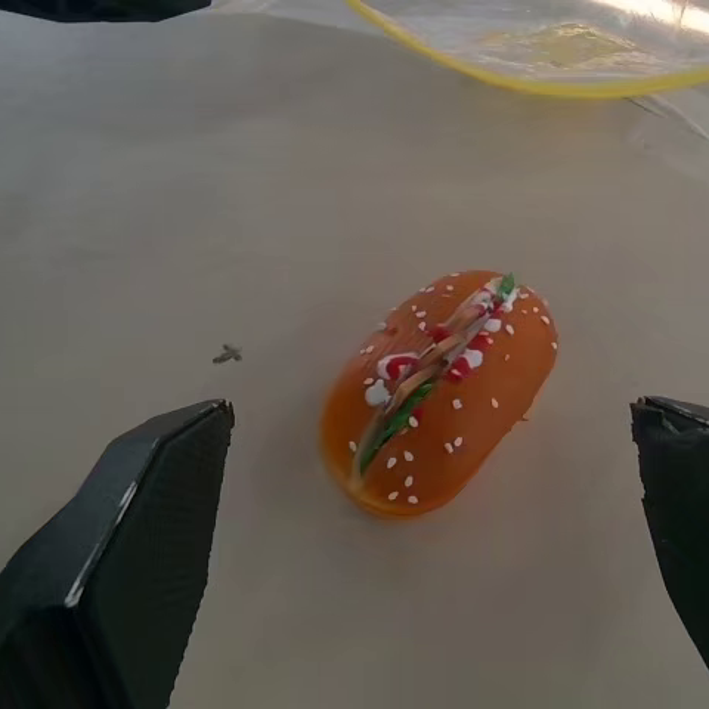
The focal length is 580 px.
(1) Before I do anything, I need to know how wide the orange snack at x=451, y=372 is. Use a full sentence.
Solution: The orange snack at x=451, y=372 has a width of 4.3 centimetres.
(2) What distance is the orange snack at x=451, y=372 from the camera at? Use a full sentence.
Solution: Looking through the camera, the orange snack at x=451, y=372 is about 13.7 centimetres away.
